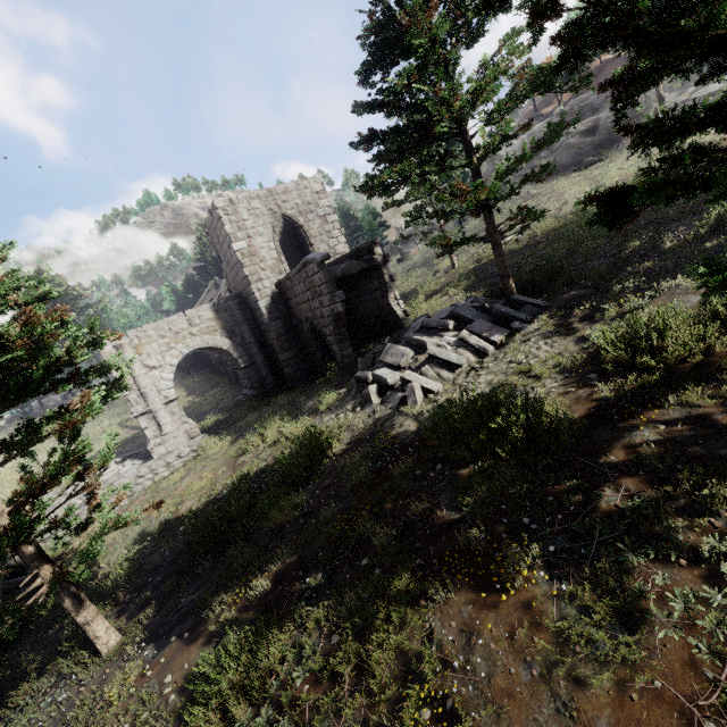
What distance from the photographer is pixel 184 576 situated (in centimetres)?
827

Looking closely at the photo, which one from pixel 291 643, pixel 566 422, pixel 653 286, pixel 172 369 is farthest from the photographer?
pixel 172 369

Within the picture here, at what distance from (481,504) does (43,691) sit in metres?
9.70

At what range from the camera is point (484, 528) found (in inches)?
186

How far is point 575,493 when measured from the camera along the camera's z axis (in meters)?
4.62

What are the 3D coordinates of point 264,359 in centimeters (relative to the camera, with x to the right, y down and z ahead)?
(-563, -23, 2059)

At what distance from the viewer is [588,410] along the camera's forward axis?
5949mm

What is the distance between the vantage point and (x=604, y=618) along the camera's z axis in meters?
3.33

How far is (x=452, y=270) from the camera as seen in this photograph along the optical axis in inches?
817

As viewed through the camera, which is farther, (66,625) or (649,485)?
(66,625)

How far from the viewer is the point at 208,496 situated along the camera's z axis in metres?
11.9

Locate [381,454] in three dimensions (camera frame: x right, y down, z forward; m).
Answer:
(0.39, 2.00, 7.95)

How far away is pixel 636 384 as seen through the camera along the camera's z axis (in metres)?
5.93

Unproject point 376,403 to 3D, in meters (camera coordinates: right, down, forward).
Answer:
(0.39, 1.20, 10.85)

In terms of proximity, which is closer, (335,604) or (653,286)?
(335,604)

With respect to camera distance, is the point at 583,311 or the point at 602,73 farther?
the point at 602,73

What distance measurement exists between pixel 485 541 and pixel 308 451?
673 centimetres

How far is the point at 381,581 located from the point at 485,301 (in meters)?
9.87

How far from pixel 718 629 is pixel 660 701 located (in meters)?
0.78

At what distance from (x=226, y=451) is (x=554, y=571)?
44.9 feet

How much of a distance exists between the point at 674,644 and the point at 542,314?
8535 mm

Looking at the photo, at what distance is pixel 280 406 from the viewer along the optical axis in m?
17.1

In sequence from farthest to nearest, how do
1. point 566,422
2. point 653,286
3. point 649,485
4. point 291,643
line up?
point 653,286, point 566,422, point 291,643, point 649,485
